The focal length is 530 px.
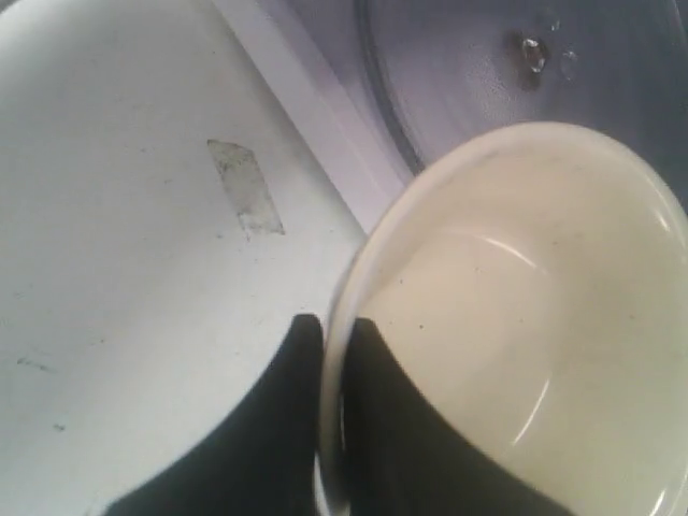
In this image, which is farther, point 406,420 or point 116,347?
point 116,347

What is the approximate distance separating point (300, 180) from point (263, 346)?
86 mm

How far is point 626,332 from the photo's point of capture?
0.544 feet

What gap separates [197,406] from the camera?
22.6 cm

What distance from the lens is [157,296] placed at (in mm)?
229

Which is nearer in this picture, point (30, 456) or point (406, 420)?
point (406, 420)

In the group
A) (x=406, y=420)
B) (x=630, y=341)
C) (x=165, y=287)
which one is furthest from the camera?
(x=165, y=287)

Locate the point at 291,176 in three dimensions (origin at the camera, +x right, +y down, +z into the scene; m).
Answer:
(-0.026, -0.030, 0.270)

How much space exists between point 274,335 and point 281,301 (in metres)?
0.016

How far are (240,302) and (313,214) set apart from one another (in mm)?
59

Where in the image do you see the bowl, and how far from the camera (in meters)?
(538, 324), 0.172 meters

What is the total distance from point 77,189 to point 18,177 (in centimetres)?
2.2

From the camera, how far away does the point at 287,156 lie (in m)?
0.272

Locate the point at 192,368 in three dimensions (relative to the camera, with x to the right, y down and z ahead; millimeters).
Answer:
(-64, 57, 228)

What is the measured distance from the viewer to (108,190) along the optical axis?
9.03 inches

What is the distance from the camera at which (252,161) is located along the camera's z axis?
0.262 meters

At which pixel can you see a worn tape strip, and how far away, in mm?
(248, 188), 259 mm

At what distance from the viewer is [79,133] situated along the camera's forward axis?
229 millimetres

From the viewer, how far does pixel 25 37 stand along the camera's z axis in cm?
22.7
